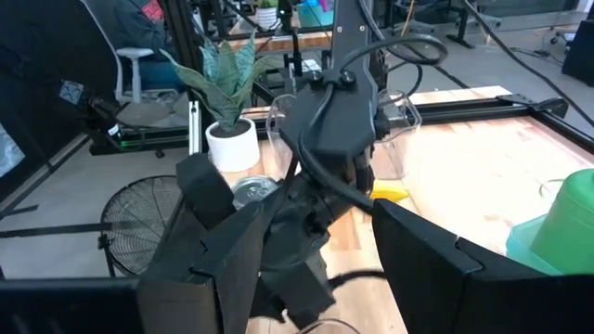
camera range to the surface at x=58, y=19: 2329mm.
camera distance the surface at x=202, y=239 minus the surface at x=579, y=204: -197mm.
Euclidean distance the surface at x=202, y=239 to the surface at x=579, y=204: 343mm.
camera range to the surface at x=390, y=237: 91mm.
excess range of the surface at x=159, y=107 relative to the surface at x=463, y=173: 220mm.
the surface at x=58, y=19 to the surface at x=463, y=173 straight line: 3031mm.
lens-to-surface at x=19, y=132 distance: 1959mm.
